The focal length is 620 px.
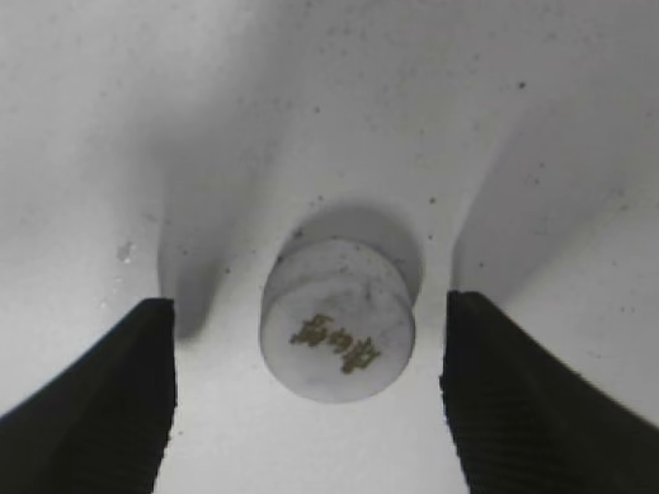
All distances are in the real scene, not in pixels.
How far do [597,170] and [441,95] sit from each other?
0.031m

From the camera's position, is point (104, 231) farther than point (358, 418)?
No

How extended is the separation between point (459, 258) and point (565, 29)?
0.142ft

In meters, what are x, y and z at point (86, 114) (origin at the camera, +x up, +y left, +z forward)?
(0.022, 0.041, 0.105)

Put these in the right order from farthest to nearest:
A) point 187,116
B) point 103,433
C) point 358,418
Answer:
point 358,418 > point 187,116 > point 103,433

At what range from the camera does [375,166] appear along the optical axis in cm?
10.9

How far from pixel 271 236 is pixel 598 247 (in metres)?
0.060

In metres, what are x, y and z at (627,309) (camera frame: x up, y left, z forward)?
(-0.012, -0.057, 0.122)

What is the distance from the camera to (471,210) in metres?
0.113

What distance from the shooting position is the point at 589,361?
128 millimetres

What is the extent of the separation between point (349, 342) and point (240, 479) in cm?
5.3

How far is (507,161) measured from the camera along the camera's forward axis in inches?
4.27

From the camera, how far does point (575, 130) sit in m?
0.106

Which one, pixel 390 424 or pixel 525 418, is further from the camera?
pixel 390 424

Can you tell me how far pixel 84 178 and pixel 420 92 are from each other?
0.061m

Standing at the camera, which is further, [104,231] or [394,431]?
[394,431]

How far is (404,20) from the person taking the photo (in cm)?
9.8

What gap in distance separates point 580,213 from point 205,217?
0.068 metres

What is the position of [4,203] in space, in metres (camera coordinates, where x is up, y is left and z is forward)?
(0.008, 0.059, 0.112)

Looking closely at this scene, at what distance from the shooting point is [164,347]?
110 millimetres

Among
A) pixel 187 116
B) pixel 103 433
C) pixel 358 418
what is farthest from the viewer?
pixel 358 418

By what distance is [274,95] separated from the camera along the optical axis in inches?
4.06

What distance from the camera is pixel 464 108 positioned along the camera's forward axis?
0.104 m
